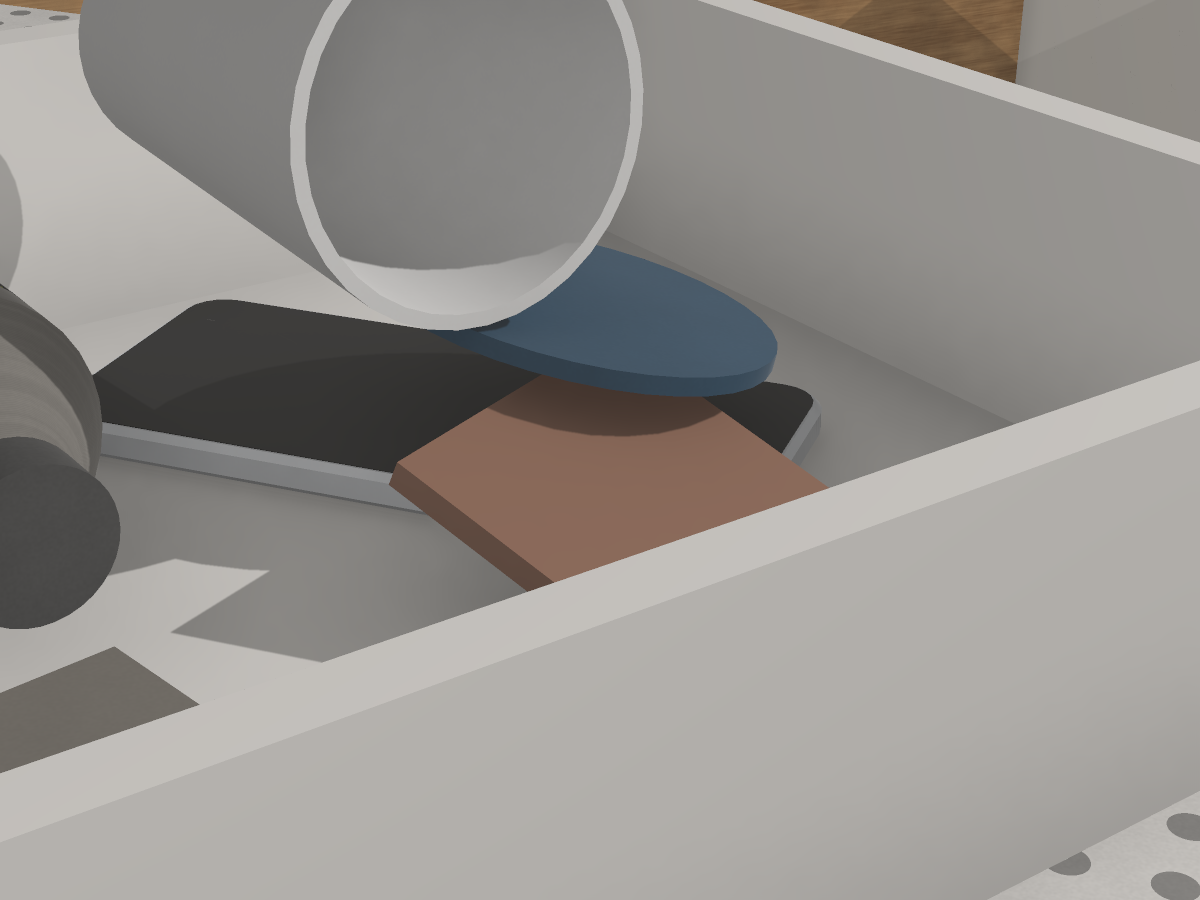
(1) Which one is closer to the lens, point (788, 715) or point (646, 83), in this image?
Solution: point (788, 715)
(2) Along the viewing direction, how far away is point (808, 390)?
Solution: 50.1 cm
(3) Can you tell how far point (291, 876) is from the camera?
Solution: 24.4 cm
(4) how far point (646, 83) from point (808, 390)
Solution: 11.1 cm
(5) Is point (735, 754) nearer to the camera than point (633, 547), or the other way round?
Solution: point (735, 754)
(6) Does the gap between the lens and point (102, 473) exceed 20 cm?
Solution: yes
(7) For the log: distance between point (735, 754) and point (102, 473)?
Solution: 21.4 cm
